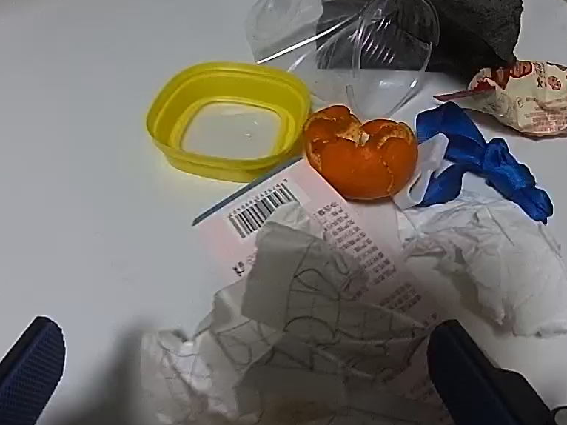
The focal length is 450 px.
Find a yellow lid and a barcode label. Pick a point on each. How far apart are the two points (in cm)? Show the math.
Yellow lid: pixel (244, 84), depth ≈ 23.3 cm
Barcode label: pixel (248, 218), depth ≈ 18.0 cm
Gap across the image ≈ 6.7 cm
Depth gap = 23.3 − 18.0 = 5.3 cm
Distance = √(gap across the image² + depth gap²) = √(6.7² + 5.3²) = 8.5 cm
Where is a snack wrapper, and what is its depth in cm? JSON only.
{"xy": [536, 98], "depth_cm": 22.0}
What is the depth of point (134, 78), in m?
0.262
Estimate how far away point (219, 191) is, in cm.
19.9
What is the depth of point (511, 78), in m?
0.214
